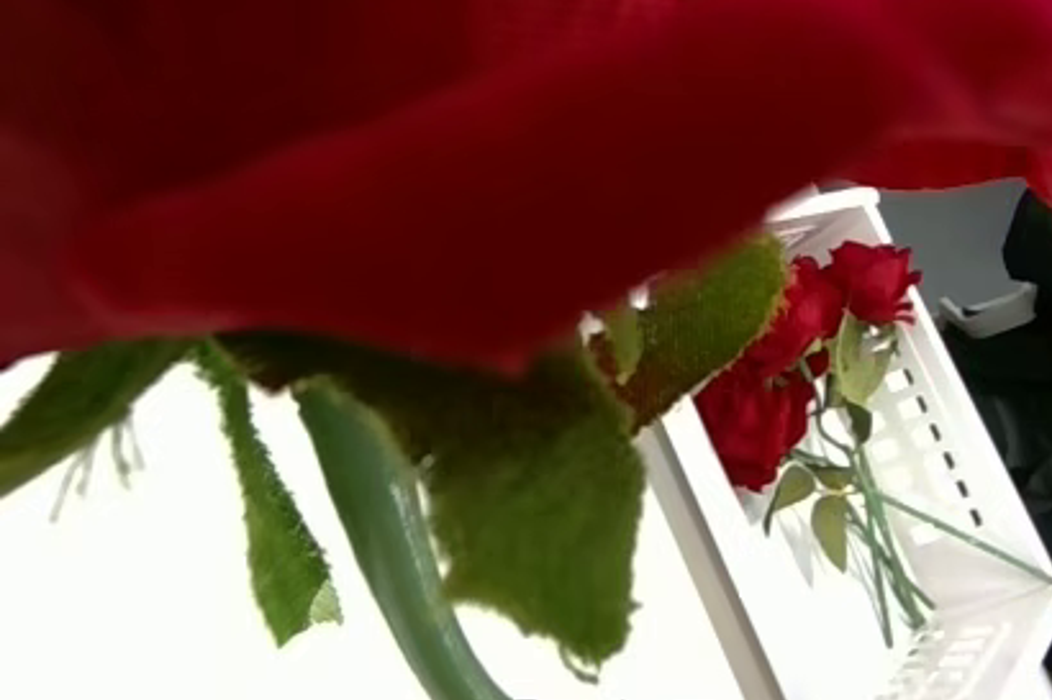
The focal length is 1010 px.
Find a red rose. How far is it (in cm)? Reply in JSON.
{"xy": [871, 283], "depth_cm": 74.3}
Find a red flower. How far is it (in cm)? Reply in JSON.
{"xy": [809, 306], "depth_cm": 68.0}
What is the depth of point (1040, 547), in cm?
79.6
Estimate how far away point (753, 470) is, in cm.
67.8
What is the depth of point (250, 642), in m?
0.43
